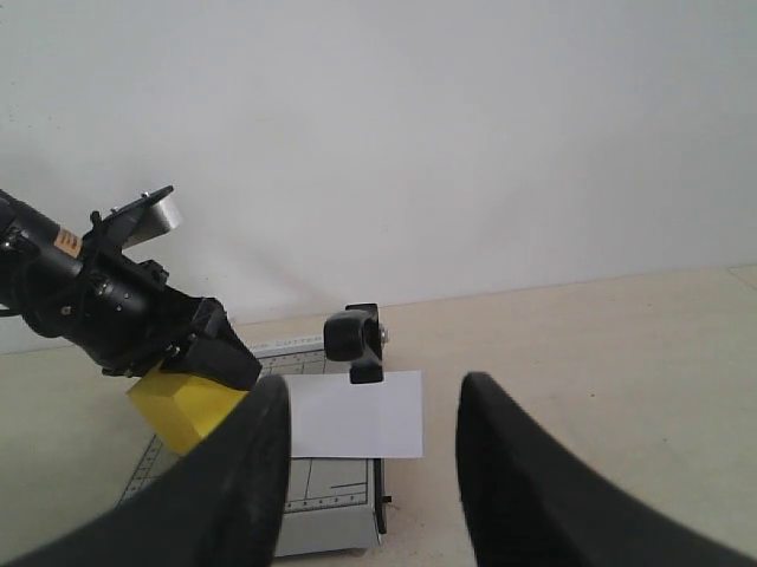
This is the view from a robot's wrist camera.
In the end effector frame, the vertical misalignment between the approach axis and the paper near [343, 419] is 8.1 inches down.
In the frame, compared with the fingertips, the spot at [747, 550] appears lower.
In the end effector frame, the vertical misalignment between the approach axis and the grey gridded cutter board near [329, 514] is 8.2 inches down.
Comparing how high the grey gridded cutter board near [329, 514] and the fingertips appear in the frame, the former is lower.
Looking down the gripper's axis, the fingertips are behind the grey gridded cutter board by 7.4 inches.
